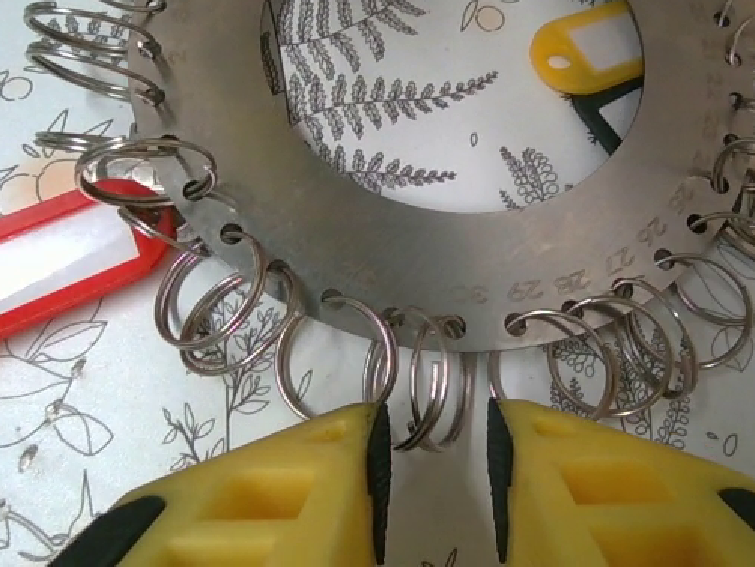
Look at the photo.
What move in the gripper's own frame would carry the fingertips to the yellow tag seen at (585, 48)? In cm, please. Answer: right: 3.6 centimeters; up: 4.6 centimeters; forward: 7.3 centimeters
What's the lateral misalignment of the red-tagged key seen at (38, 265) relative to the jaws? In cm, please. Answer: left: 7.2 centimeters
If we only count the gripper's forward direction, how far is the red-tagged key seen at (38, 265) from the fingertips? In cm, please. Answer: approx. 2.2 centimeters
